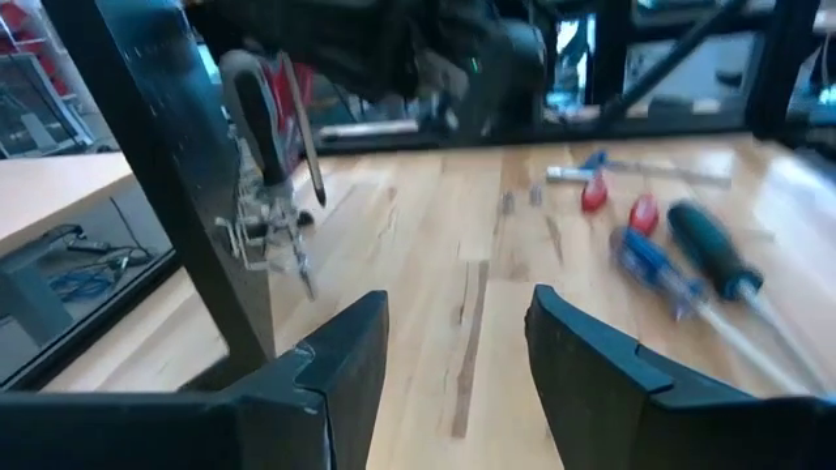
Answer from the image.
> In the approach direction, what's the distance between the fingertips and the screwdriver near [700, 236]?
246mm
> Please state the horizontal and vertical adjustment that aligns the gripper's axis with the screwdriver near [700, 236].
Right: 230mm, down: 66mm
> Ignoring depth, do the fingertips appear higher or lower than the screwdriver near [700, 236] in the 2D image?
Lower
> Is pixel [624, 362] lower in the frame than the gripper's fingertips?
Yes
